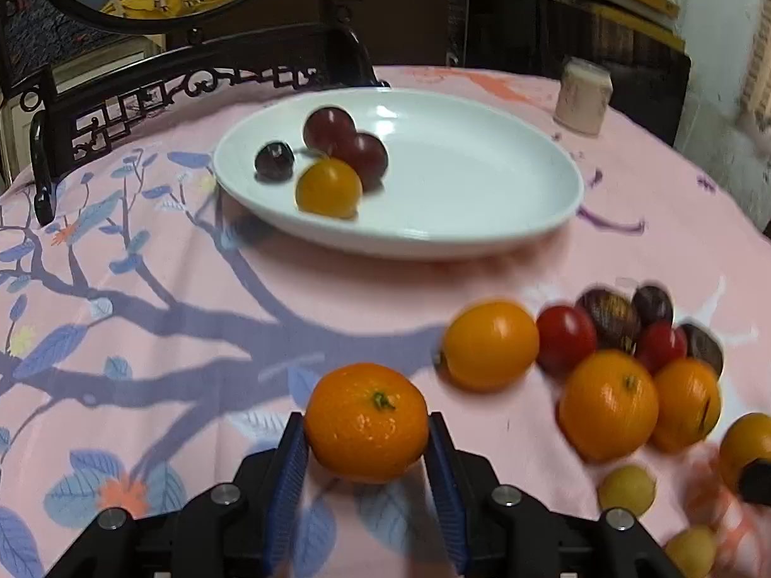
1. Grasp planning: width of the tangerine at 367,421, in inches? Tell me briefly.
Approximately 1.4 inches.
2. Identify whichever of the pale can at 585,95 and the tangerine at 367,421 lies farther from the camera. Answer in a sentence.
The pale can lies farther out.
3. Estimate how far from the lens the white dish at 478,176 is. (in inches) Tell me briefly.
Approximately 10.6 inches.
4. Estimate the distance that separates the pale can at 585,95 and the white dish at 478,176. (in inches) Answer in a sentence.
I get 9.8 inches.
